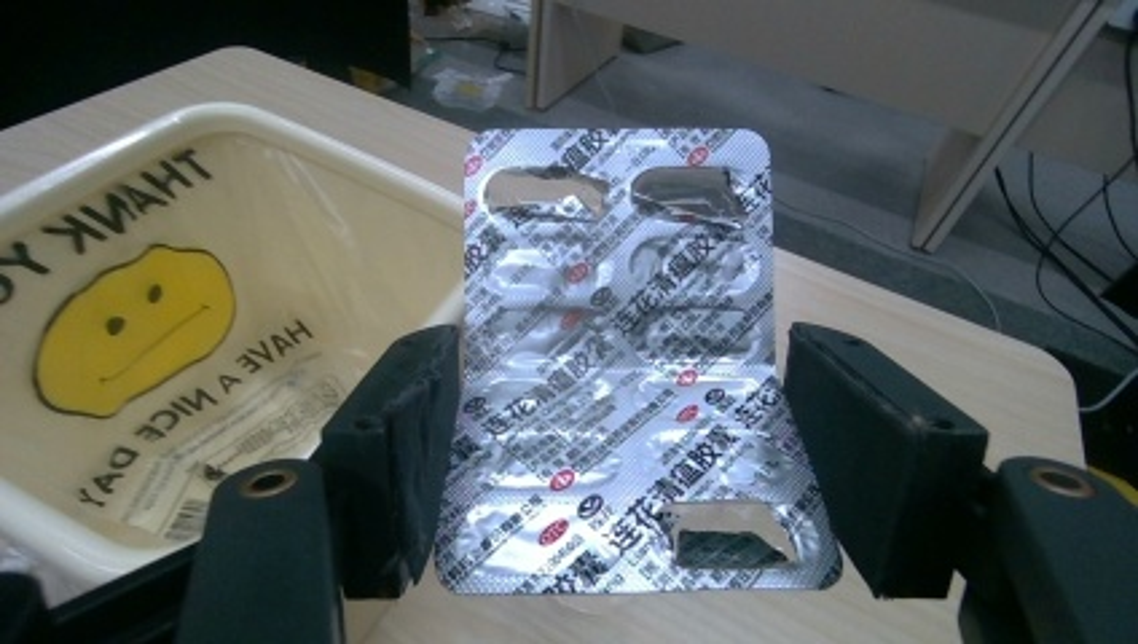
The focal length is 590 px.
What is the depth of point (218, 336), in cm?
28.8
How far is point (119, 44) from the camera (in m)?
1.053
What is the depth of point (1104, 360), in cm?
135.2
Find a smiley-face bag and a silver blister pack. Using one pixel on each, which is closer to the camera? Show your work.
Smiley-face bag: pixel (127, 326), depth: about 24.6 cm
Silver blister pack: pixel (624, 363), depth: about 8.6 cm
Comparison: 8.6 < 24.6
Closer to the camera: silver blister pack
